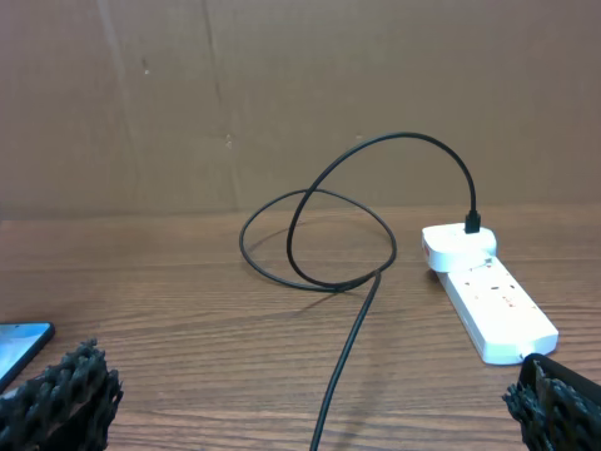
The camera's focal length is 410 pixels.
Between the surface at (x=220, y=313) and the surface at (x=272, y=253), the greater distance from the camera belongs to the surface at (x=272, y=253).
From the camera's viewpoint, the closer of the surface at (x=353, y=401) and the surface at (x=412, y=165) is the surface at (x=353, y=401).
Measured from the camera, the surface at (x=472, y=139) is 558 mm away.
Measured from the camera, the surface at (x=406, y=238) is 515 mm away.
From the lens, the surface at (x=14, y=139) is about 644 mm away.
